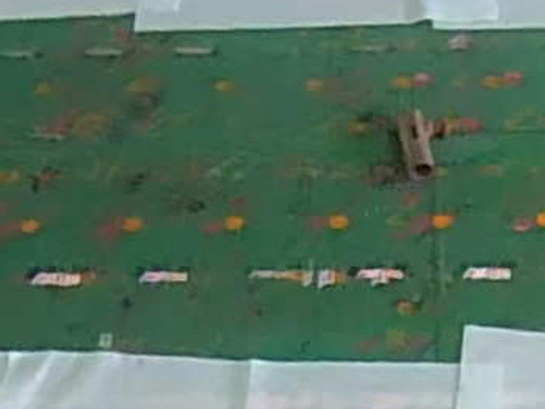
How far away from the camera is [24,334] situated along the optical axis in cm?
71.4

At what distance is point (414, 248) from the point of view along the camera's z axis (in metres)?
0.724

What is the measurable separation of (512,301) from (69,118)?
1.339 ft

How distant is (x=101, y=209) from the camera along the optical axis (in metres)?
0.785

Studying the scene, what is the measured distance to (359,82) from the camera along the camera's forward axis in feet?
2.806

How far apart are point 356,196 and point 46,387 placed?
26.5 centimetres

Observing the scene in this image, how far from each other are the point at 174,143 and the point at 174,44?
0.423 feet

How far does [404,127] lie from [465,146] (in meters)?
0.052

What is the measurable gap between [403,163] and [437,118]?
0.199 ft

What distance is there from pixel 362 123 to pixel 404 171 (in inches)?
2.81

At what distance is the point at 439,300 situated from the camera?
68.8cm

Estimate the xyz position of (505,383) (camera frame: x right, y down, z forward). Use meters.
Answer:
(0.153, 0.117, 0.636)

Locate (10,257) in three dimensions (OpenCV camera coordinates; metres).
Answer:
(-0.193, 0.040, 0.764)

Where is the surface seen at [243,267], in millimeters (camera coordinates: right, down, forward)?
(-20, 46, 730)

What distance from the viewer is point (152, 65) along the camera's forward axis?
35.62 inches

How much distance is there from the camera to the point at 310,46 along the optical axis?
2.934 feet

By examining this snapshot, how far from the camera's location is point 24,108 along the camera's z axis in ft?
2.861

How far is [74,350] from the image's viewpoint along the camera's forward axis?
70.1 centimetres
